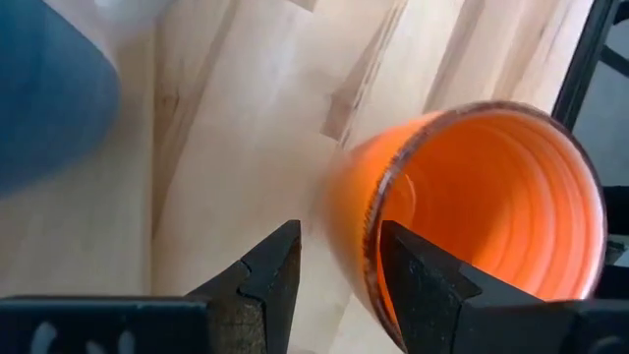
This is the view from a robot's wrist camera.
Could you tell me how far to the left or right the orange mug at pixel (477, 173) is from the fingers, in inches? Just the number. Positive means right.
2.5
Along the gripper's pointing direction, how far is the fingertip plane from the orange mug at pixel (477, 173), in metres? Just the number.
0.040
